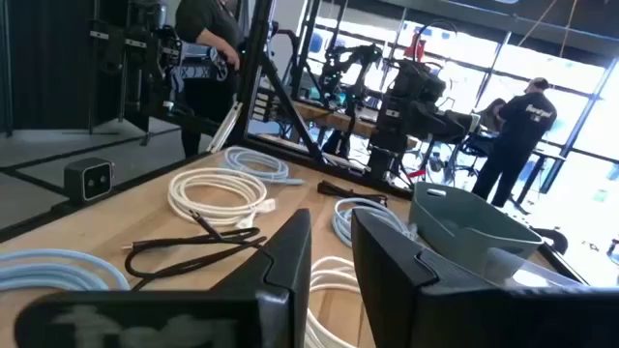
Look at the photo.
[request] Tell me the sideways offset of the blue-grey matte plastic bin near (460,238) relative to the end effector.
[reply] 8.8 in right.
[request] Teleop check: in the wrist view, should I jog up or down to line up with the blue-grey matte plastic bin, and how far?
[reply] 8.2 in down.
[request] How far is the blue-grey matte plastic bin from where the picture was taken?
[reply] 19.1 in.
